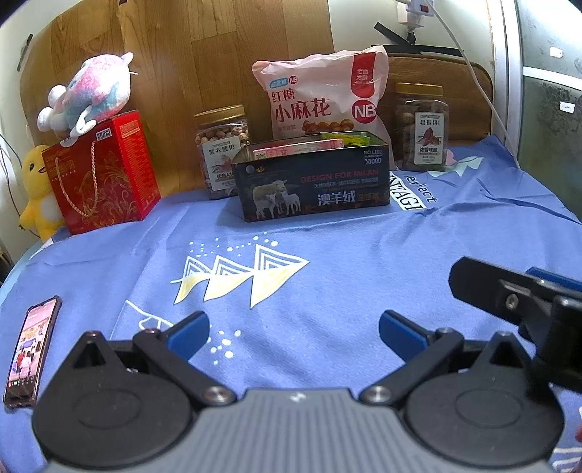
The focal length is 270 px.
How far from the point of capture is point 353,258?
0.869 ft

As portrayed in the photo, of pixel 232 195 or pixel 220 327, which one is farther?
pixel 232 195

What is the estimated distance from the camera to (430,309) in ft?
0.656

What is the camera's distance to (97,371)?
0.185ft

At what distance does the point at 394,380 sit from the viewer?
6.3cm

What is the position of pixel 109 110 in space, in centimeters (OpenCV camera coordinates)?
(-32.4, -24.0, 33.6)

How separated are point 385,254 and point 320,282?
0.073 meters

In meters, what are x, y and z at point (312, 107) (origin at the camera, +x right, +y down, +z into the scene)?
(0.024, -0.236, 0.403)

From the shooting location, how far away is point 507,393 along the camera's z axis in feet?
0.149

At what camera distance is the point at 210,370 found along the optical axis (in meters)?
0.179

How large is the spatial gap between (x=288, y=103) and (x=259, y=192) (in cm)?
18.8

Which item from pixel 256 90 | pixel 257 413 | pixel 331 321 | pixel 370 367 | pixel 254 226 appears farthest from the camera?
pixel 256 90

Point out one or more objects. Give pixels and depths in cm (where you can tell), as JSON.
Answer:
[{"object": "plush toy", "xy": [90, 94], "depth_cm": 28.1}, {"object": "phone", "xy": [31, 349]}, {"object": "pink snack bag", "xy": [323, 99], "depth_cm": 39.6}, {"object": "dark tin box", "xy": [313, 189], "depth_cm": 33.9}, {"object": "nut jar", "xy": [222, 149], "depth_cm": 41.1}, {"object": "red gift box", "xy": [102, 175], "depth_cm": 37.3}]

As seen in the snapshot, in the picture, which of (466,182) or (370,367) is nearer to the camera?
(370,367)

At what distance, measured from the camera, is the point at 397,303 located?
210 mm

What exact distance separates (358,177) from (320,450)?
12.82 inches

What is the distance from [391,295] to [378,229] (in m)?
0.099

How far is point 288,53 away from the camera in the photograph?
0.404m
